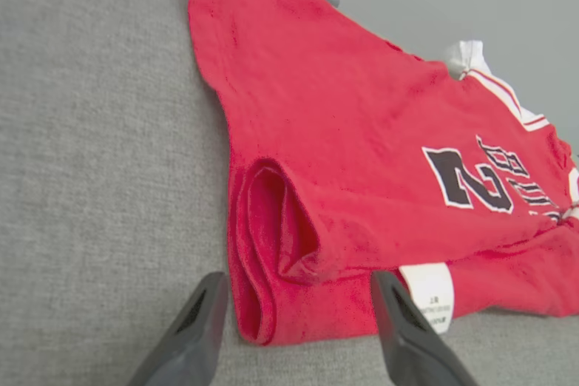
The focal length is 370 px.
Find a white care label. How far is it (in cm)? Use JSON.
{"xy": [427, 277], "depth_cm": 14.9}
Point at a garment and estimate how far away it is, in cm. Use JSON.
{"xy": [398, 168], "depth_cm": 20.3}
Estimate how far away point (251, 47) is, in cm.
18.2
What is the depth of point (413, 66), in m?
0.273
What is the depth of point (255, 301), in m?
0.122
